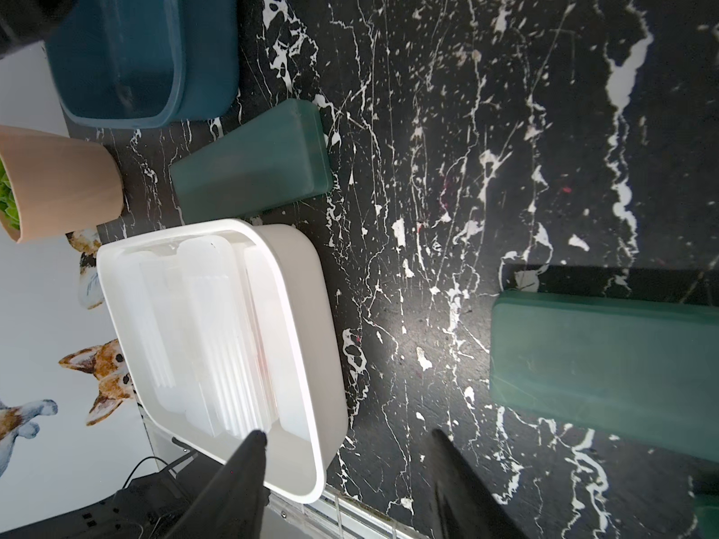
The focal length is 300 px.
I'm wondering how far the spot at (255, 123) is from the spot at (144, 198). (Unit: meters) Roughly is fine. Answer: 0.28 m
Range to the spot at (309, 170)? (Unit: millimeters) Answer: 237 mm
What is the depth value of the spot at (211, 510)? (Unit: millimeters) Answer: 61 mm
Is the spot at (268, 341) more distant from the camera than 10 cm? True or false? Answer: true
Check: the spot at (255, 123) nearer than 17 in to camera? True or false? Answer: true
